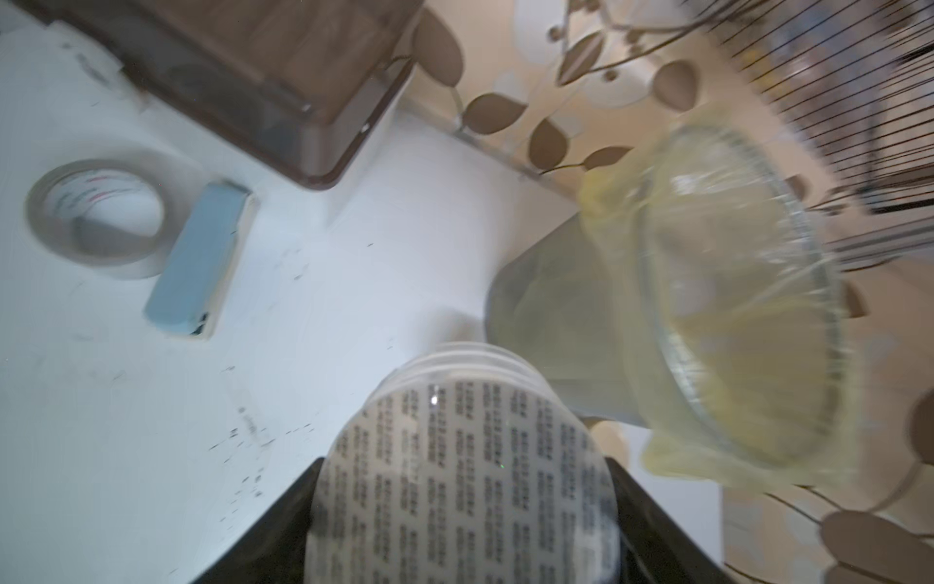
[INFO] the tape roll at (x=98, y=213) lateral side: Left.
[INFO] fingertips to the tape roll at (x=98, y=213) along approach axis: 25.5 centimeters.
